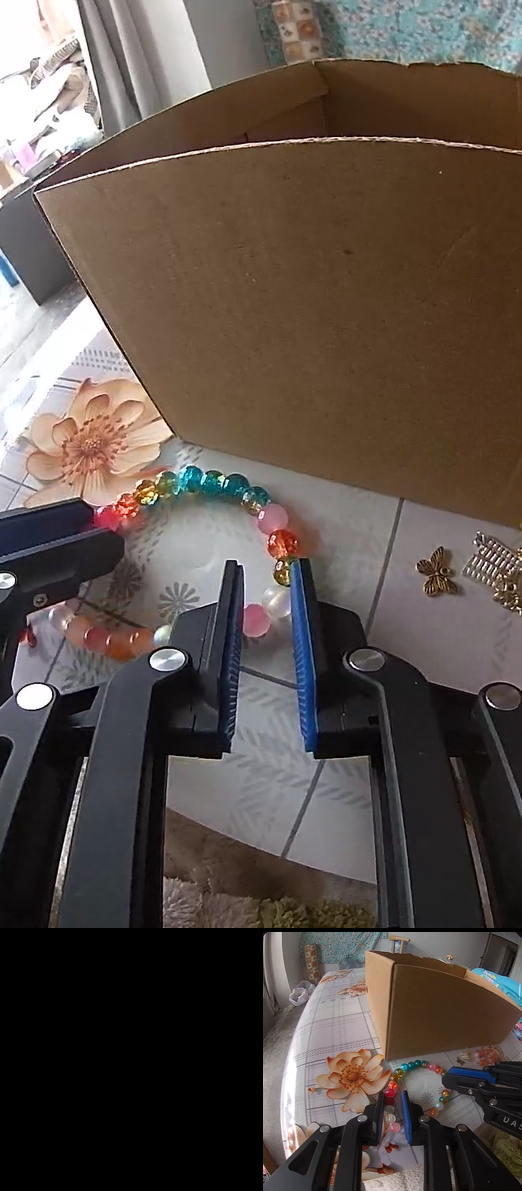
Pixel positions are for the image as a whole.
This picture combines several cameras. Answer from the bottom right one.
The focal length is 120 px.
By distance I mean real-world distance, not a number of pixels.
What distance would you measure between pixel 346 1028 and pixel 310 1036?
65 mm

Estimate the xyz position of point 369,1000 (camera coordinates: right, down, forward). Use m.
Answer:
(-0.045, -0.122, 0.220)

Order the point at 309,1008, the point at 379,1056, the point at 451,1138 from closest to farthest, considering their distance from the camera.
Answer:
the point at 451,1138, the point at 379,1056, the point at 309,1008

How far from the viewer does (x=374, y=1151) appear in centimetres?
9.5

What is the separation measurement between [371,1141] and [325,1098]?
8.0cm

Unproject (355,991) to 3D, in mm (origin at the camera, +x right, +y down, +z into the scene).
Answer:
(-99, -190, 282)

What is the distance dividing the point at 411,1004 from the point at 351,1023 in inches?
5.27

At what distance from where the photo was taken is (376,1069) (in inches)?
5.91

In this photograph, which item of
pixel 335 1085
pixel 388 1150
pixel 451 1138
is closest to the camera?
pixel 451 1138

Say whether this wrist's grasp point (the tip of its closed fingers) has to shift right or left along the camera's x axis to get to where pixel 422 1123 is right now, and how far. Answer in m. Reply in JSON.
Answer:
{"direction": "right", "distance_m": 0.021}

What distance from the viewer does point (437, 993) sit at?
0.297 ft

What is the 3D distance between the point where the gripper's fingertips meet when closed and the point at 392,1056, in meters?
0.05

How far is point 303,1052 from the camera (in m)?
0.15

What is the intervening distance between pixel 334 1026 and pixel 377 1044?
85mm

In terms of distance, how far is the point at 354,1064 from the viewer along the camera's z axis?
0.15 metres

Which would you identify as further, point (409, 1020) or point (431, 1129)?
point (409, 1020)

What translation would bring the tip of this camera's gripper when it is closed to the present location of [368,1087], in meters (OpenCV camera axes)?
(-0.026, -0.011, 0.006)

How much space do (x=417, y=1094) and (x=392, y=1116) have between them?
42 mm

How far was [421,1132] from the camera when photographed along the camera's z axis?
69 millimetres

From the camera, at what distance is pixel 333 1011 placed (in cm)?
21.6

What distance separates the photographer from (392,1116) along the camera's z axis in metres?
0.11

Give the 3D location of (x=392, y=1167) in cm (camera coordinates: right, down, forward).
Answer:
(0.1, 10.3, 8.6)

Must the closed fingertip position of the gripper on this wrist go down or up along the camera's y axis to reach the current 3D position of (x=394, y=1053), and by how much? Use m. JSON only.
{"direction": "up", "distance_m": 0.050}

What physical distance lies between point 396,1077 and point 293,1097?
13.3 centimetres

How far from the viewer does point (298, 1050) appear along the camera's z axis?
0.15 m

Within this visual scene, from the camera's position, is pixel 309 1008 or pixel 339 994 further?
pixel 339 994

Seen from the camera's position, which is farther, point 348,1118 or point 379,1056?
point 379,1056
